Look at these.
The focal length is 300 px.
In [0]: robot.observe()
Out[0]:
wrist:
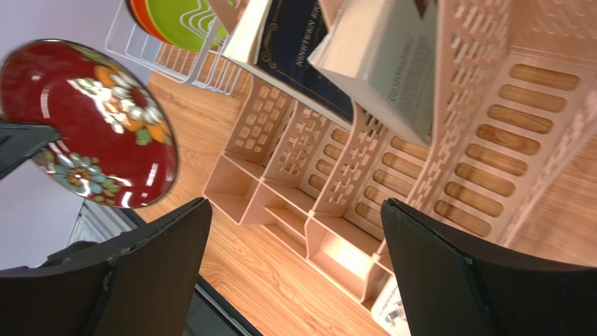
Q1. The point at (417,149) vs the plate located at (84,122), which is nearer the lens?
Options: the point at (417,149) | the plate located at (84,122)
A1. the plate located at (84,122)

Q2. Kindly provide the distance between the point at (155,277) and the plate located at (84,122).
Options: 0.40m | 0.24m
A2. 0.24m

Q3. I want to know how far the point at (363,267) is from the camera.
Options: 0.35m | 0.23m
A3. 0.35m

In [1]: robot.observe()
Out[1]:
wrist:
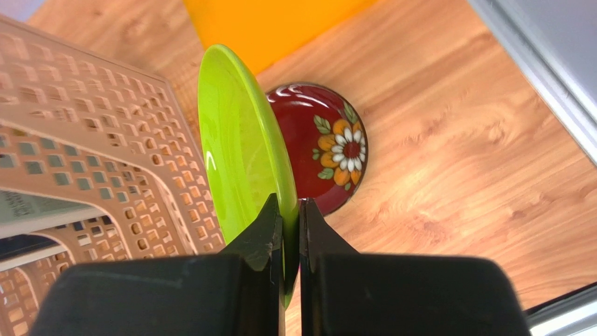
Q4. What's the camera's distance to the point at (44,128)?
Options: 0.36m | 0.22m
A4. 0.22m

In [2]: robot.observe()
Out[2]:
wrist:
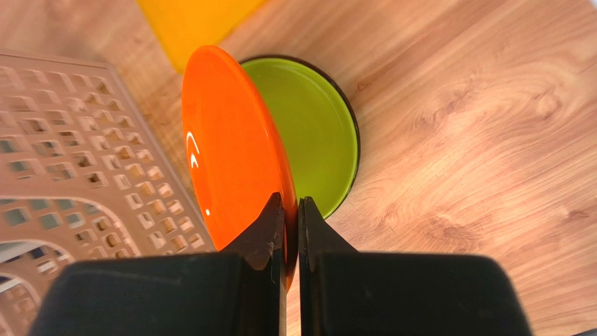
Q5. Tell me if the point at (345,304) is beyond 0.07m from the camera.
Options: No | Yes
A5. No

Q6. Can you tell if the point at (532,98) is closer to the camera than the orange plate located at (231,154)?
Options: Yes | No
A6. No

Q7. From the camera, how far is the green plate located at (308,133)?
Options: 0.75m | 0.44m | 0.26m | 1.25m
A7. 0.26m

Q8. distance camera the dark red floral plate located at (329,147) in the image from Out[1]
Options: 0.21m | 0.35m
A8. 0.35m

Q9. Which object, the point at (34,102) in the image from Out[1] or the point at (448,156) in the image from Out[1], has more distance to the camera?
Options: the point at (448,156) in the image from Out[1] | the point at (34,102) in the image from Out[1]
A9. the point at (448,156) in the image from Out[1]

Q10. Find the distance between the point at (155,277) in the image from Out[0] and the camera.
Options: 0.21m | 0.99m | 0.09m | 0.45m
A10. 0.09m

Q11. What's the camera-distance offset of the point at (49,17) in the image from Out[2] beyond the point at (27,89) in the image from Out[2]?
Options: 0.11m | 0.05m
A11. 0.11m

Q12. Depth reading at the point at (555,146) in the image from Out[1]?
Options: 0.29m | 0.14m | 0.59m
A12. 0.29m

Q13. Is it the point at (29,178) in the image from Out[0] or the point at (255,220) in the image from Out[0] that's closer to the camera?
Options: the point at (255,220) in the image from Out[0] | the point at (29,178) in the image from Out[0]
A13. the point at (255,220) in the image from Out[0]

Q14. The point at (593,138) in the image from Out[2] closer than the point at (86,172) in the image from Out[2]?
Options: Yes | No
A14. Yes

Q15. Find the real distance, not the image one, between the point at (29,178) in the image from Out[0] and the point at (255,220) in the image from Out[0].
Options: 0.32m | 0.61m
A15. 0.61m

